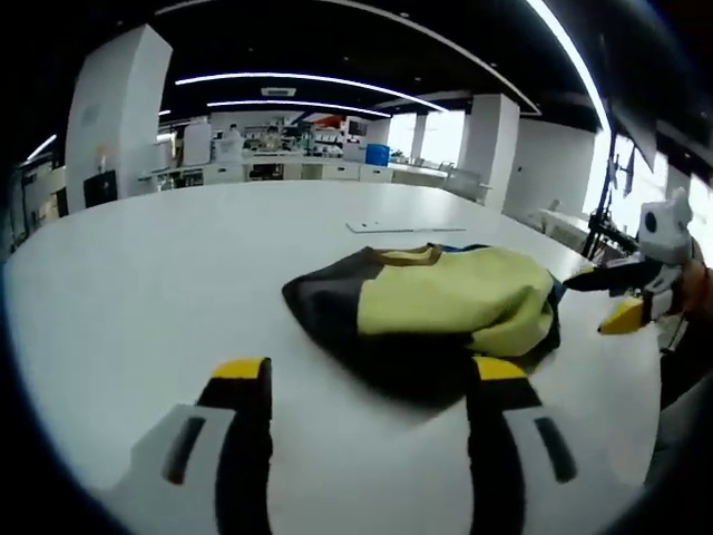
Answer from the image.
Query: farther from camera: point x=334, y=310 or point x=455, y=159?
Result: Point x=455, y=159 sits farther back.
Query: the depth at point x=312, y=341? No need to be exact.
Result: About 18 cm from the camera.
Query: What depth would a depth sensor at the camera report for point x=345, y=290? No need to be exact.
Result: I'd say 20 cm.
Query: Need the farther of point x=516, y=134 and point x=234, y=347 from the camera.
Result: Point x=516, y=134 is further away.
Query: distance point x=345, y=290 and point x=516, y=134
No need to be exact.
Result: Just about 519 cm.
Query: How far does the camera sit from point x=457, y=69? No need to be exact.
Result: Somewhere near 283 cm.
